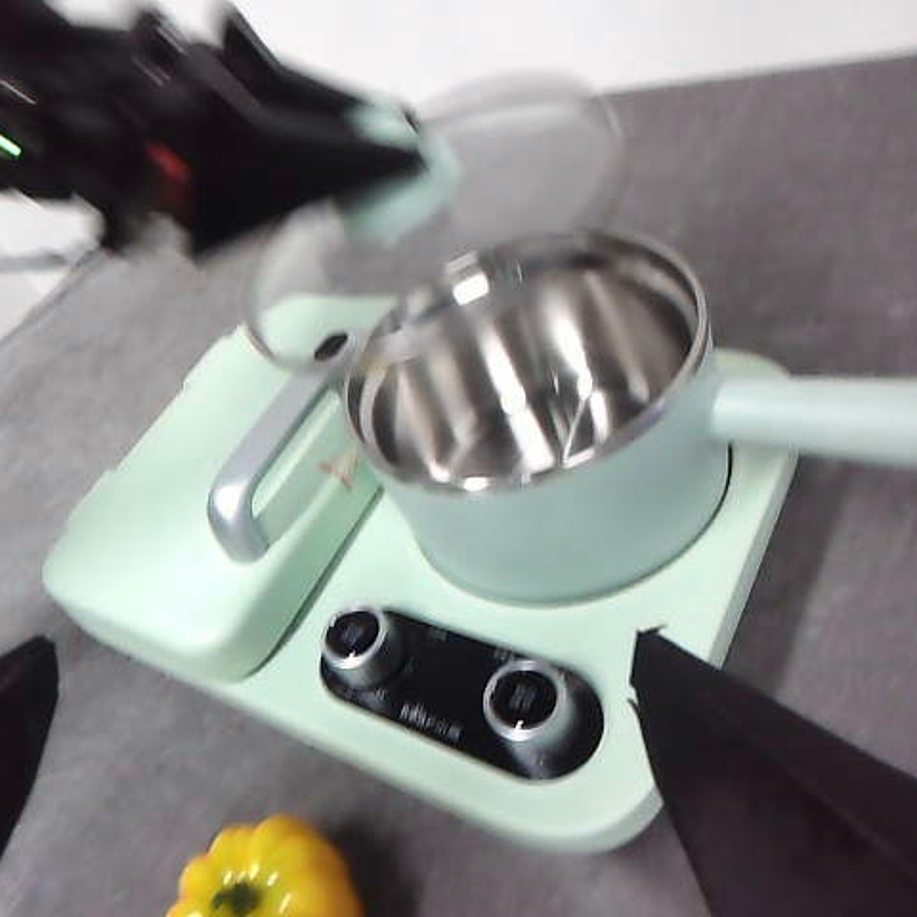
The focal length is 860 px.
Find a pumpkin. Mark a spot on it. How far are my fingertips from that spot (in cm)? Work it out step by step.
Where the fingertips would meet: at (350, 662), depth ≈ 12.3 cm
Pumpkin: at (264, 874), depth ≈ 35.9 cm
Forward = object depth - fingertip depth = 35.9 - 12.3 = 23.6 cm
Right of the fingertips ≈ -3.4 cm
Down from the fingertips ≈ 14.4 cm
Straight-line distance = sqrt(forward^2 + right^2 + down^2) = sqrt(23.6^2 + (-3.4)^2 + 14.4^2) = 27.9 cm
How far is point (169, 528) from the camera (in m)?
0.472
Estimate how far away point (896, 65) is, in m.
0.624
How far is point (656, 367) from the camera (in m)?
0.364
